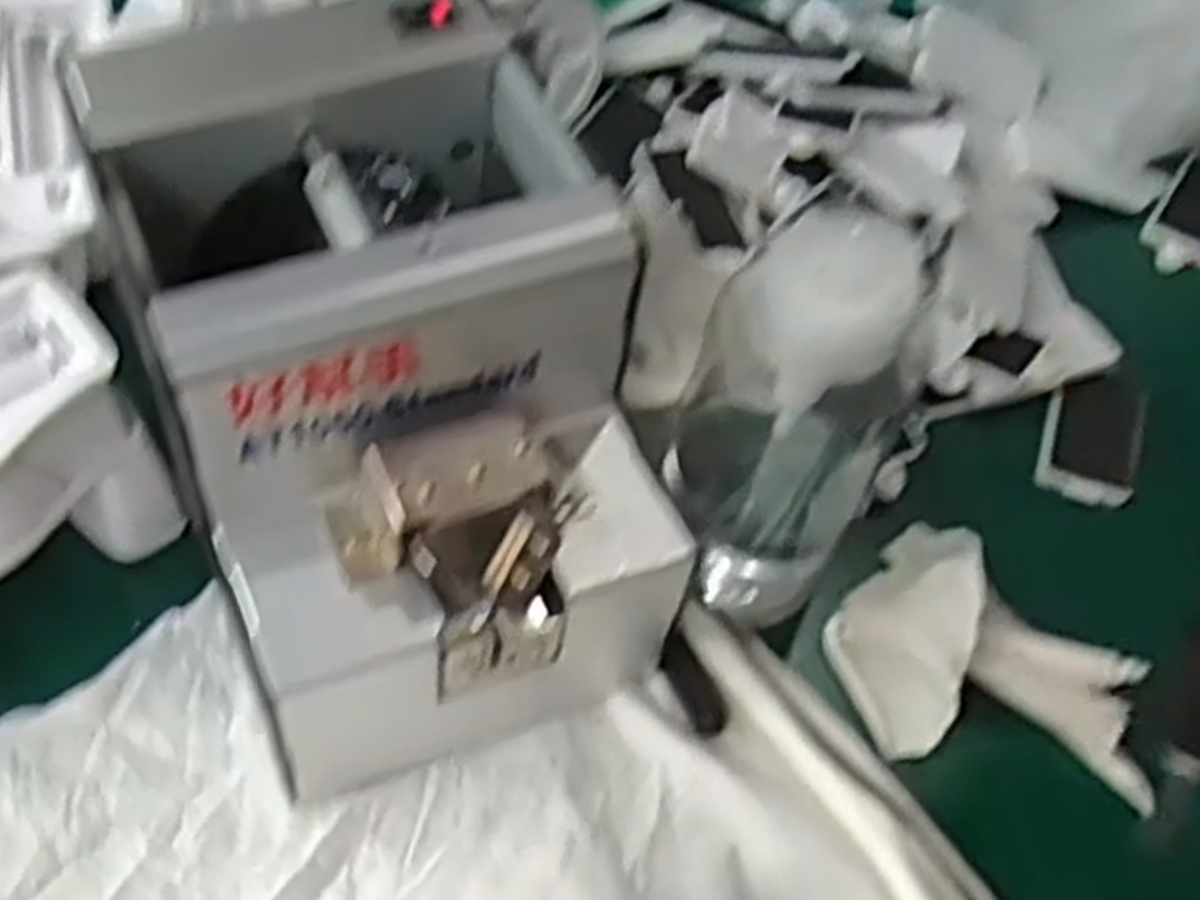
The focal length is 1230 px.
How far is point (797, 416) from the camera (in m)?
0.335
